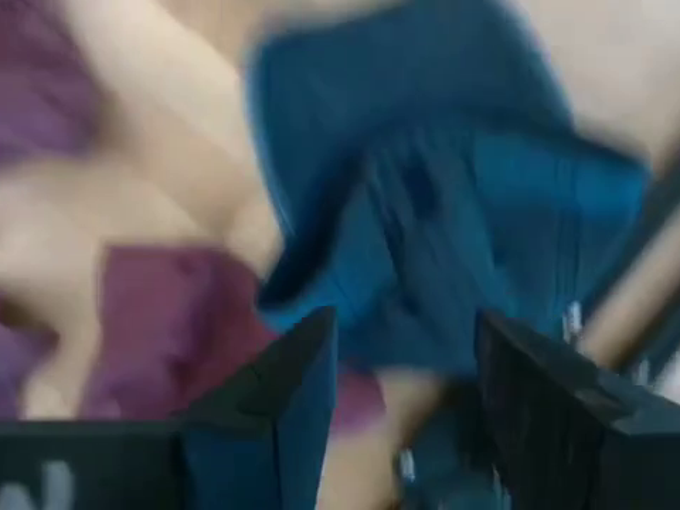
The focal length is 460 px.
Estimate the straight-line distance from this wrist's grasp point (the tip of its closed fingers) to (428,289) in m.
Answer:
0.166

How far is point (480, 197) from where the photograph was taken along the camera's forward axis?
272mm

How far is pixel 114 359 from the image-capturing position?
24.9 cm

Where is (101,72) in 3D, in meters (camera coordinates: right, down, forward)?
(-0.149, -0.114, 0.296)

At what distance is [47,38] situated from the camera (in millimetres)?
287

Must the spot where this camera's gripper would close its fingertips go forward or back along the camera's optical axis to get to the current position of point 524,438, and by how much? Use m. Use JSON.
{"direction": "back", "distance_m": 0.024}

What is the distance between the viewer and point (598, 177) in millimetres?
261

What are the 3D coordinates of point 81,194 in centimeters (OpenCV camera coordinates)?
(-16.0, -3.7, 29.6)

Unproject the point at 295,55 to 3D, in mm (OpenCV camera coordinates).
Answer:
(-26, -119, 276)

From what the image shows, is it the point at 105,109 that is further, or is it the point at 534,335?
the point at 105,109

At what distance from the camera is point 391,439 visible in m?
0.284

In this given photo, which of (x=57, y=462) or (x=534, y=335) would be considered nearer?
(x=57, y=462)

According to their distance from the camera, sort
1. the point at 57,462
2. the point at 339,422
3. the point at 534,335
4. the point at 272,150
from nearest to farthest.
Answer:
the point at 57,462 → the point at 534,335 → the point at 339,422 → the point at 272,150

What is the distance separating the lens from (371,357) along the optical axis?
0.272 m

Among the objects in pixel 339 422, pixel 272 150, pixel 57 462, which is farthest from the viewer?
pixel 272 150

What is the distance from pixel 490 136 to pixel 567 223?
69 millimetres

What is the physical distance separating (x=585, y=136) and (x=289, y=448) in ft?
0.922

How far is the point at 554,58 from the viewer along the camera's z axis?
279 millimetres

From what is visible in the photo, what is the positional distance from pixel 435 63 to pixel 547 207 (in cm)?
11.1

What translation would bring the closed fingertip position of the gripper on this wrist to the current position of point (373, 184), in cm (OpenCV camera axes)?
(0.2, -6.0, 16.3)

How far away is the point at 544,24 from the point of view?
279 millimetres

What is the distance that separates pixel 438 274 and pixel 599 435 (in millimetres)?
210

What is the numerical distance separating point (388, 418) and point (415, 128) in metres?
0.179

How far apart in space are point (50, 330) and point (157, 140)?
0.445 ft

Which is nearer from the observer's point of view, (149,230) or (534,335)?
(534,335)

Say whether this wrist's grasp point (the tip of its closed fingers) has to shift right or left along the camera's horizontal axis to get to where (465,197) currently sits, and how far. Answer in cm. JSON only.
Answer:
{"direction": "right", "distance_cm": 5.8}

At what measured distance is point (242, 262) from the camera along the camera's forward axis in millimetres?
285
